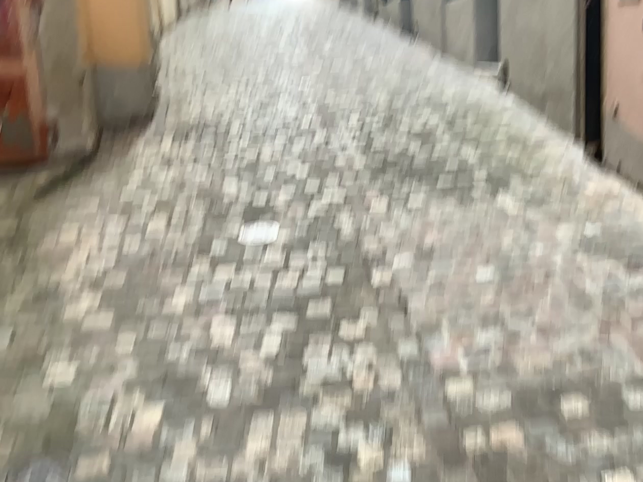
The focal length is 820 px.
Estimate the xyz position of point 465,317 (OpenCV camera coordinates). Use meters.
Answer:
(0.54, 0.29, 3.05)

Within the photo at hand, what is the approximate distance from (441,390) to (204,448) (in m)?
0.75

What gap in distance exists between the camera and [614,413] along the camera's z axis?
7.70 feet

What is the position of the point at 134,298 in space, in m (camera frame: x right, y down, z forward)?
(-0.74, 0.23, 3.32)

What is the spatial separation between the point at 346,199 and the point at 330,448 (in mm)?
2354

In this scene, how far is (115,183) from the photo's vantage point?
4963mm

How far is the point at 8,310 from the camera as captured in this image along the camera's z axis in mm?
3251

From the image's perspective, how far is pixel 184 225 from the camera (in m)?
4.17

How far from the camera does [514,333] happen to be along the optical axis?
114 inches

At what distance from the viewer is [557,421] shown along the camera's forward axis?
233 cm

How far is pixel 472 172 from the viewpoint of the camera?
16.0 ft

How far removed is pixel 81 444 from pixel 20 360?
0.62 meters

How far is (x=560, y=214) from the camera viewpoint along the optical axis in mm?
4117

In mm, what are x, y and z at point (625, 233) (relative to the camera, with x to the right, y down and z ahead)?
(1443, -34, 3809)

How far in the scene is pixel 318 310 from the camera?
3180 millimetres
